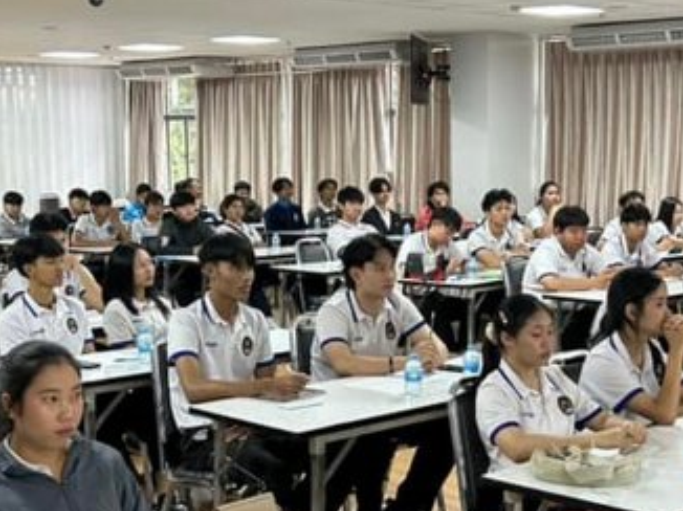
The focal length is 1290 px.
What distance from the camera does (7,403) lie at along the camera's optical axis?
287 cm

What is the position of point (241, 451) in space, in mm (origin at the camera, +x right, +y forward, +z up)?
(-346, 4546, -688)

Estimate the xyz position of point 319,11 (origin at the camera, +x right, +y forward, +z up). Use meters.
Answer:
(-0.18, 10.78, 2.02)

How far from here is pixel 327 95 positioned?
623 inches

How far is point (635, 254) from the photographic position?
338 inches

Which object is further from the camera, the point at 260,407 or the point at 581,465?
the point at 260,407

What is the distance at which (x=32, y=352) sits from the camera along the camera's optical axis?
9.50 feet

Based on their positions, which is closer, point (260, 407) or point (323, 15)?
point (260, 407)

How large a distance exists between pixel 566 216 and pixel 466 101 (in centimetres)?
513

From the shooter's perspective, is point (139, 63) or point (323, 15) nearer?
point (323, 15)

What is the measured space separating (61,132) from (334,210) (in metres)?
7.14

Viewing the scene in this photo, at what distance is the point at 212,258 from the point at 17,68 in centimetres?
1419

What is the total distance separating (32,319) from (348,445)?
5.58ft

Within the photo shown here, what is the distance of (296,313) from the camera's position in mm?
10458

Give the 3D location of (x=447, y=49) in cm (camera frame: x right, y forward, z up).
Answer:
(110, 1334, 213)

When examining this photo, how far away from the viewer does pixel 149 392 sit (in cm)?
549

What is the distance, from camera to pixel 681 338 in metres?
4.09

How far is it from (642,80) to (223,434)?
9.05 m

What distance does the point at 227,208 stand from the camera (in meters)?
11.1

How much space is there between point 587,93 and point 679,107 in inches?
41.9

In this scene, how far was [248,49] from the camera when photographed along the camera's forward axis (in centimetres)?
1528

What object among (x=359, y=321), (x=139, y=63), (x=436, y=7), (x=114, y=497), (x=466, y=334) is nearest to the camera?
(x=114, y=497)

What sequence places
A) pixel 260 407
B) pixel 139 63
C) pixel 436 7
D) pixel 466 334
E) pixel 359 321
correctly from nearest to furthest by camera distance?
1. pixel 260 407
2. pixel 359 321
3. pixel 466 334
4. pixel 436 7
5. pixel 139 63
